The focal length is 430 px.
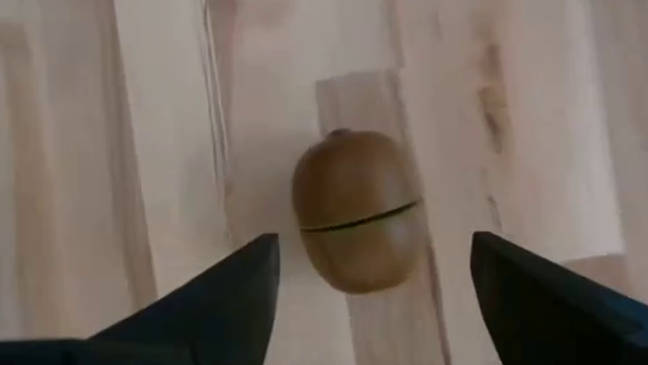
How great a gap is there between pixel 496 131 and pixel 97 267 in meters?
0.202

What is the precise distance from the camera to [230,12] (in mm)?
205

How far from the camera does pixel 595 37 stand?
195 mm

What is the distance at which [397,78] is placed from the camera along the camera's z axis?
0.201 meters

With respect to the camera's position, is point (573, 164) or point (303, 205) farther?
point (573, 164)

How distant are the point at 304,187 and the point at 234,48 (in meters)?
0.086

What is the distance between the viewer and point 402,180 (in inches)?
6.36

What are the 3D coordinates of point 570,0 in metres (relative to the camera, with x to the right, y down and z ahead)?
(0.116, -0.085, 0.195)

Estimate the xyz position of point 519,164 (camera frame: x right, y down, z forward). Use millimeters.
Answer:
(92, -8, 198)

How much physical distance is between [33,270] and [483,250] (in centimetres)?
21.5

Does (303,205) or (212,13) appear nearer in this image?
(303,205)

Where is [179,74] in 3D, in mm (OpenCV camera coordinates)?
(-69, -52, 207)

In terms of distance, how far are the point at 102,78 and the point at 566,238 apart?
23.4 cm

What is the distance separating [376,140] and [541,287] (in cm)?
9.9

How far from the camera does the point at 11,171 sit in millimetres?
214

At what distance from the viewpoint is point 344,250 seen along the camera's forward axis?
0.514 ft

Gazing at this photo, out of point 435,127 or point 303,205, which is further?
point 435,127

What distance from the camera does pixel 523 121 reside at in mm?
197

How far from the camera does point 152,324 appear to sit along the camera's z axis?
64 millimetres

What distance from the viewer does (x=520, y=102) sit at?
7.77 inches

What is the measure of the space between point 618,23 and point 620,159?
6.4 cm
